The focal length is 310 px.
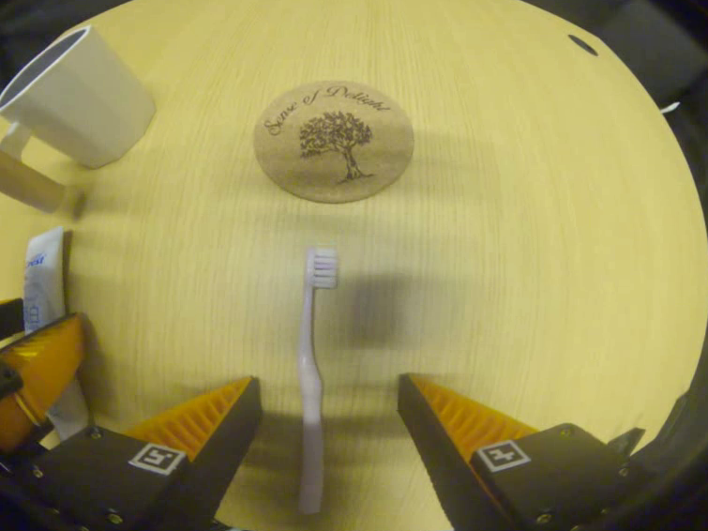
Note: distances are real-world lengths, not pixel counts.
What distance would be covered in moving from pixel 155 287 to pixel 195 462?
4.99 inches

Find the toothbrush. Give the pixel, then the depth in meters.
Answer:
[312,384], 0.151 meters

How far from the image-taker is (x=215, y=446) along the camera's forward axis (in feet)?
0.274

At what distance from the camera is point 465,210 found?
0.579 ft

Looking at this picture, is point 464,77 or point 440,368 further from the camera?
point 464,77

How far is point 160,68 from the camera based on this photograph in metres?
0.190

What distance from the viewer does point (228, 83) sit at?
0.619 ft

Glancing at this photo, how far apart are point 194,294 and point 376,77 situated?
0.216 meters

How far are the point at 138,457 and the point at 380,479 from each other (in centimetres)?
15.1

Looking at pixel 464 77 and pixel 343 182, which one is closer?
pixel 343 182

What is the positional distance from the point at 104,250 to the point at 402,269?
194 millimetres

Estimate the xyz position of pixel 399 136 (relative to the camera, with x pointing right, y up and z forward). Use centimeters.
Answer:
(3.1, 9.5, 18.4)

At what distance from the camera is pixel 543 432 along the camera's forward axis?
0.076 metres

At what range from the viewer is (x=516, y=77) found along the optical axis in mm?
206

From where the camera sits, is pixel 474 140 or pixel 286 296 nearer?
pixel 286 296

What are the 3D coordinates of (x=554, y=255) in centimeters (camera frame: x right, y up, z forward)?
(13.2, 0.9, 17.2)

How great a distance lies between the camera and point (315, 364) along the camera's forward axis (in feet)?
0.508

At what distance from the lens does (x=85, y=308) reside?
5.94 inches
